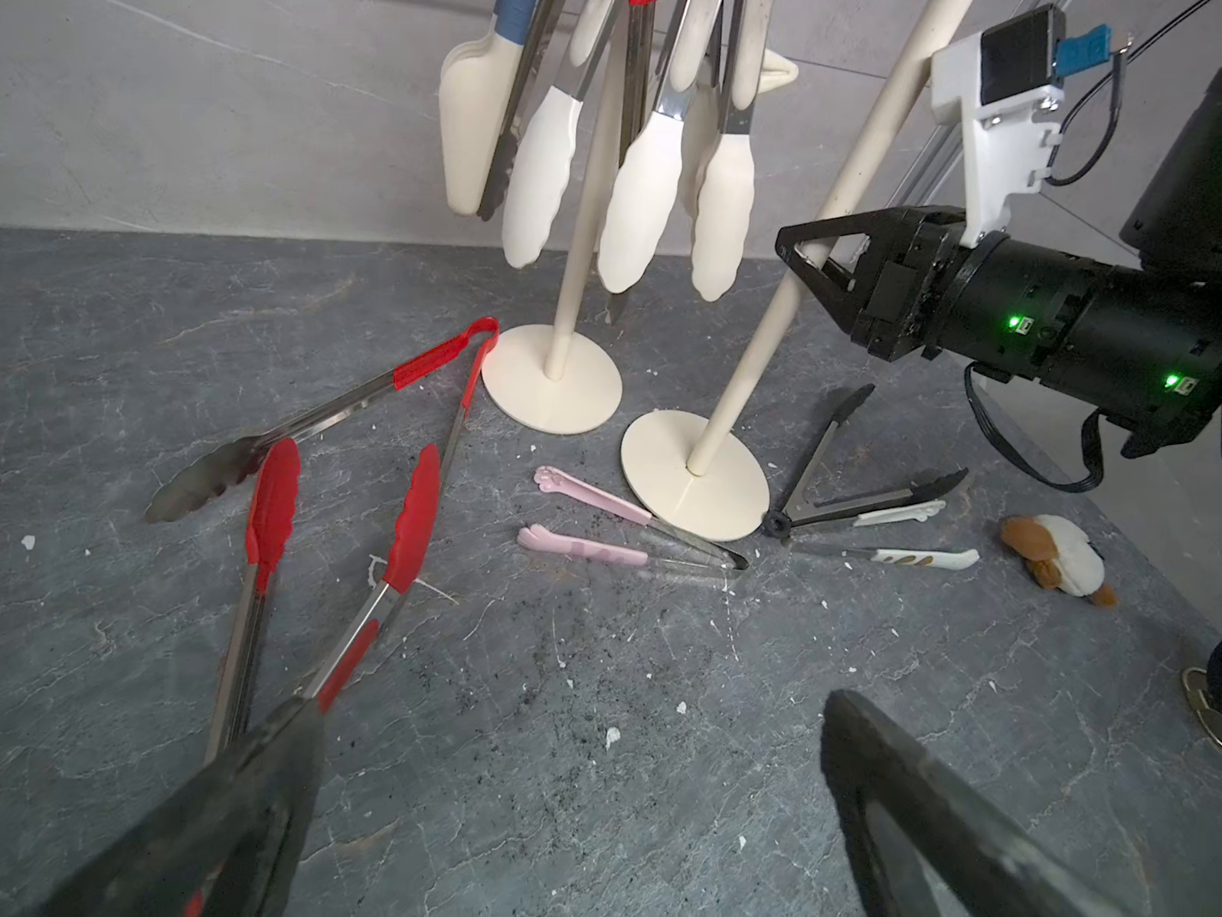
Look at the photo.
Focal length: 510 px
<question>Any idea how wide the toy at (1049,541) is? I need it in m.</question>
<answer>approx. 0.059 m</answer>
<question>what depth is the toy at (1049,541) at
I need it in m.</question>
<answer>approx. 0.473 m</answer>
